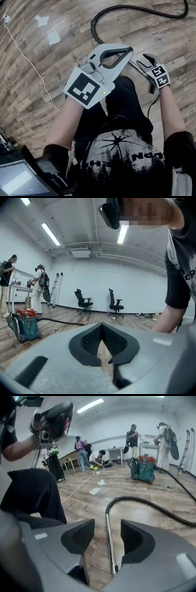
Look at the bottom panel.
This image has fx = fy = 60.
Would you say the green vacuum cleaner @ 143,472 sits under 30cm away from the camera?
Nope
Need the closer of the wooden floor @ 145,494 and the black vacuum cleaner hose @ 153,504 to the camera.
The black vacuum cleaner hose
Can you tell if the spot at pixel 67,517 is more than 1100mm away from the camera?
Nope
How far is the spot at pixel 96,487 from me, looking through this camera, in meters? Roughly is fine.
1.00m
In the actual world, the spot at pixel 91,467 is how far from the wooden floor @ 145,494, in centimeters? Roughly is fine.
223cm
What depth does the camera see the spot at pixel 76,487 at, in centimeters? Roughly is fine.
119cm
